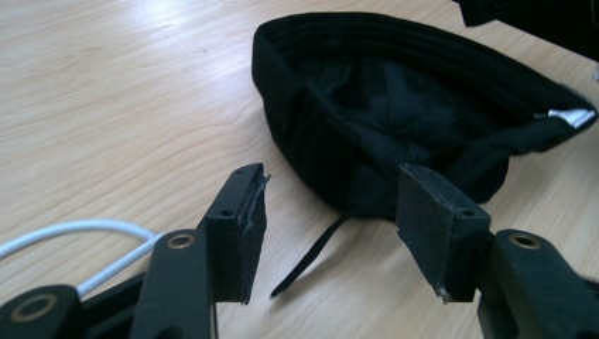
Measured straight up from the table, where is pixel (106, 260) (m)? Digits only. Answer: 0.000
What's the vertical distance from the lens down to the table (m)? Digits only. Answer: 0.168
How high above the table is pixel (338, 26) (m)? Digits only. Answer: 0.043
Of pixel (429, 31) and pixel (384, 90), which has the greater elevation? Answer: pixel (429, 31)
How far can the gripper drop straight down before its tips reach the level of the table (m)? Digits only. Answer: 0.074
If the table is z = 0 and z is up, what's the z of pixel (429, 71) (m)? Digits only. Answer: 0.024
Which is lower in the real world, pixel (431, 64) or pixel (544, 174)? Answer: pixel (544, 174)
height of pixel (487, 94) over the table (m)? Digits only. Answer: 0.029
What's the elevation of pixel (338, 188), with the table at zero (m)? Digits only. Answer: 0.026
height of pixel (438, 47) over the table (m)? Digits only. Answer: 0.040
